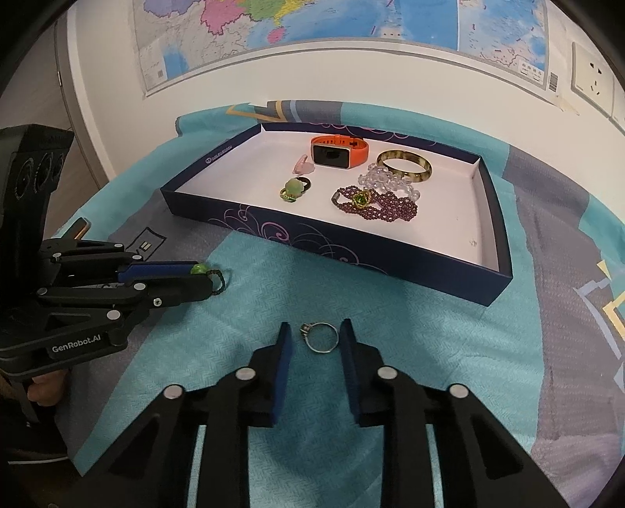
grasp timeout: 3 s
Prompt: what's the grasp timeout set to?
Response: The grasp timeout is set to 3 s.

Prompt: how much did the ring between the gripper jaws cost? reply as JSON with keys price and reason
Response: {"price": null, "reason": "can't tell the price from a photo"}

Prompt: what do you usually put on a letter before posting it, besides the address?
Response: A postage stamp

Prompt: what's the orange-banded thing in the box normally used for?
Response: It looks like a smart band, normally worn on the wrist to tell time and track activity.

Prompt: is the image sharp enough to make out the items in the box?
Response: Yes, the items in the box are reasonably clear and easy to make out.

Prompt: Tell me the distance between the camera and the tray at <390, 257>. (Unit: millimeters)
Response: 135 millimetres

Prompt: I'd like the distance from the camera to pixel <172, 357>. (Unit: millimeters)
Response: 123 millimetres

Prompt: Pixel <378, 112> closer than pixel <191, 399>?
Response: no

